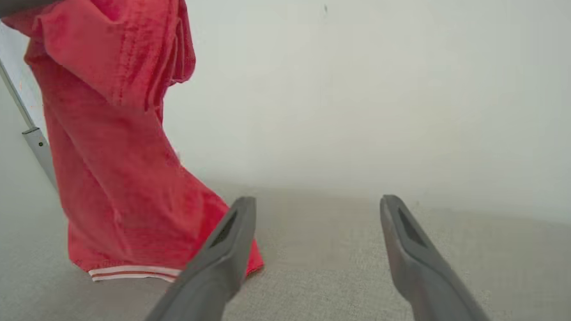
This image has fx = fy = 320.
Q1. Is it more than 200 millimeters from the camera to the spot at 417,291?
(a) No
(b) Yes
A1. a

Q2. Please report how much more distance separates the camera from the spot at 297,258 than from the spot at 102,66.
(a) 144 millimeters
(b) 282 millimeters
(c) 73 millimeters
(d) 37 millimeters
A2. a

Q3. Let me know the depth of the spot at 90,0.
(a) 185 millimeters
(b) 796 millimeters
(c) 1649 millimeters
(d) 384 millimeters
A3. a

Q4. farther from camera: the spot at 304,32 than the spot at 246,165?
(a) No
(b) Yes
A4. a

